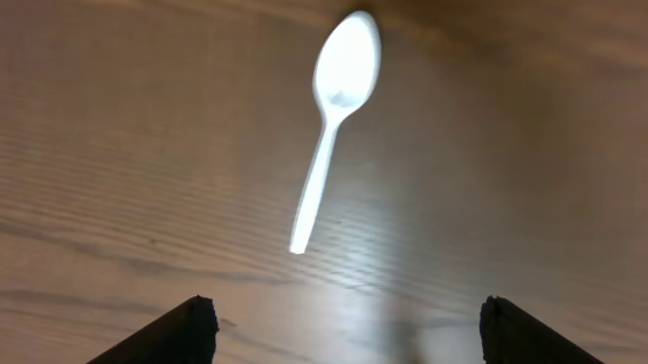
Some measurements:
**Question:** I'd like the distance from the camera to the point at (250, 248). I need it in inches.
**Answer:** 11.6 inches

**Question:** As seen in the photo, which lies farther from the camera: the point at (42, 116) or the point at (16, 358)?
**Answer:** the point at (16, 358)

**Question:** Quick one: the point at (173, 299) or the point at (510, 96), which is farther out from the camera?
**Answer:** the point at (173, 299)

**Question:** From the point at (250, 248), how far is the point at (232, 8) (inches)?
**Answer:** 6.7 inches

**Question:** how much farther is the point at (274, 328) compared to the point at (232, 8)
I need it in inches.
**Answer:** 2.1 inches

